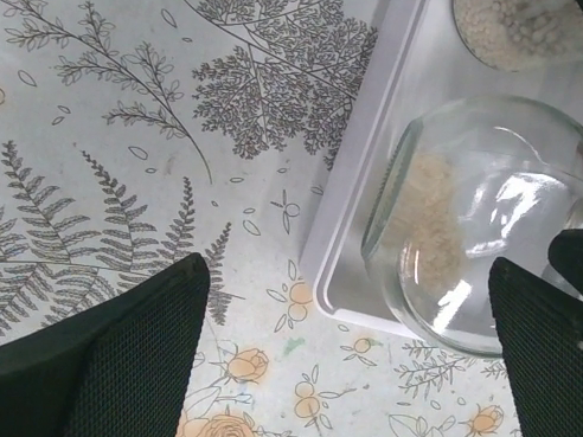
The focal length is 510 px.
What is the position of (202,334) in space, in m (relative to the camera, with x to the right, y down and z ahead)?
(-0.041, 0.055, 0.250)

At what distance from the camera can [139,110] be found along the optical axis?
0.751 feet

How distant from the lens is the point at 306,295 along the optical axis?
253 mm

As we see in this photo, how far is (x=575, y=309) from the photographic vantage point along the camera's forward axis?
0.319ft

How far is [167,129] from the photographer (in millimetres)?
232

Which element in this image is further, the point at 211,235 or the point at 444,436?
the point at 444,436

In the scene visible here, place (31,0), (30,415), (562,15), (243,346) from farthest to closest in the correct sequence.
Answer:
1. (243,346)
2. (31,0)
3. (562,15)
4. (30,415)

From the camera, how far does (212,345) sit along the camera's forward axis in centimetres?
25.2

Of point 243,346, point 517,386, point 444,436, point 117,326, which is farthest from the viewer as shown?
point 444,436

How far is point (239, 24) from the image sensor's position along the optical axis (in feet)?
0.746

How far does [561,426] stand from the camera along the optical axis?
9.5 cm

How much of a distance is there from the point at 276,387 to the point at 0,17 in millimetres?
203

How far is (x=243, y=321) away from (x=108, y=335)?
0.160m

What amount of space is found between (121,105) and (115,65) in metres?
0.017

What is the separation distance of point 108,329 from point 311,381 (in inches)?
7.17

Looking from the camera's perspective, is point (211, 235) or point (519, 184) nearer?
point (519, 184)

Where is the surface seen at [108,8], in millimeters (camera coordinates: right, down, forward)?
(-76, -88, 220)

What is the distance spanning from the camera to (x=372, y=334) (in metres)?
0.262

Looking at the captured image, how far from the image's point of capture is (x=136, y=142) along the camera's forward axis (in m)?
0.231

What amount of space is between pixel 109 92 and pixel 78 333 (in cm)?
15.6

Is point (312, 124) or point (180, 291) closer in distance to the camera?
point (180, 291)

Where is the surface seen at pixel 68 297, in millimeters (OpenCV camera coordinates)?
(-97, 35, 239)

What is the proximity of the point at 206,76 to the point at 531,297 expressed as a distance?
0.171 m
